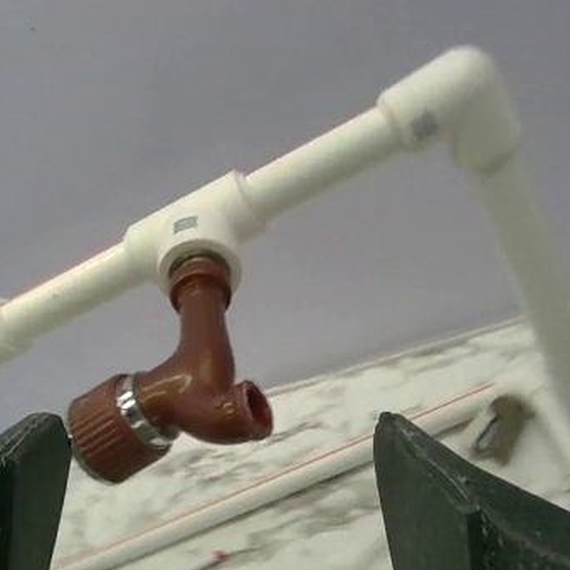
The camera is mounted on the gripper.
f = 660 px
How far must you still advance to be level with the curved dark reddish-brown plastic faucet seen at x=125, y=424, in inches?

2 inches

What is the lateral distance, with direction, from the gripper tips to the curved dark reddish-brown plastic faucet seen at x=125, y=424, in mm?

36 millimetres left

